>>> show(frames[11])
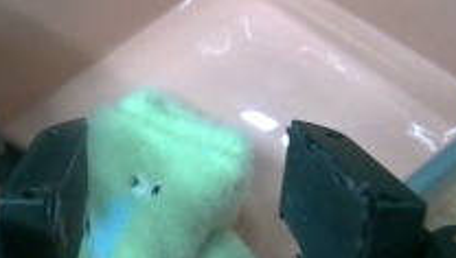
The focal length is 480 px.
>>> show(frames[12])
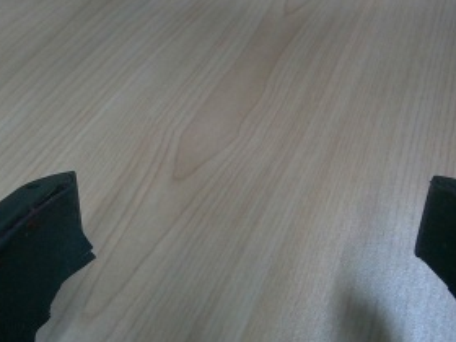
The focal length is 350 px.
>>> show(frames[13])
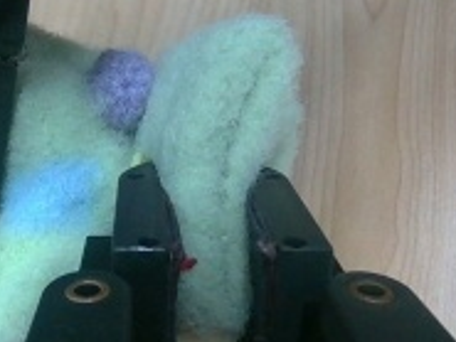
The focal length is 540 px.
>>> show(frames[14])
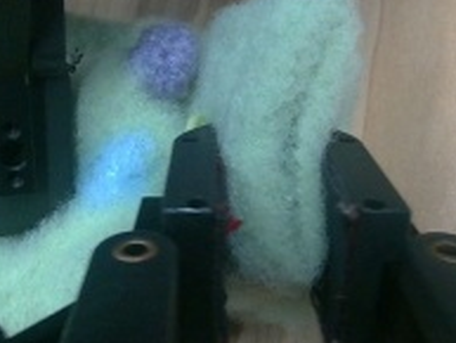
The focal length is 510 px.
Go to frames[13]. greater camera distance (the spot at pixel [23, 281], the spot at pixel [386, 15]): The spot at pixel [386, 15]
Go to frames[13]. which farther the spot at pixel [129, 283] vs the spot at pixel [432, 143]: The spot at pixel [432, 143]
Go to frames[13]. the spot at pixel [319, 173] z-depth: 0.216 metres
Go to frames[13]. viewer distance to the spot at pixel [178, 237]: 0.084 metres
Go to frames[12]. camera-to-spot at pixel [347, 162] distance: 0.144 metres
